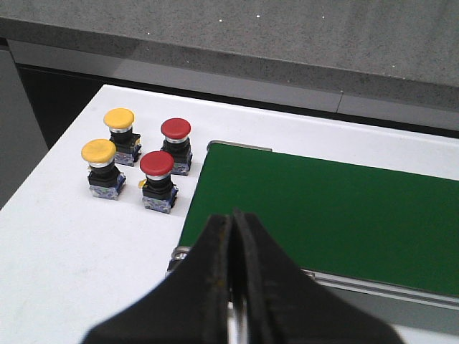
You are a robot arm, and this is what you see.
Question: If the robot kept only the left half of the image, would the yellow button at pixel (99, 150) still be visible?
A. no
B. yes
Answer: B. yes

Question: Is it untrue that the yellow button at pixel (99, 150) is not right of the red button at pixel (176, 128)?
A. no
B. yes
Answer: A. no

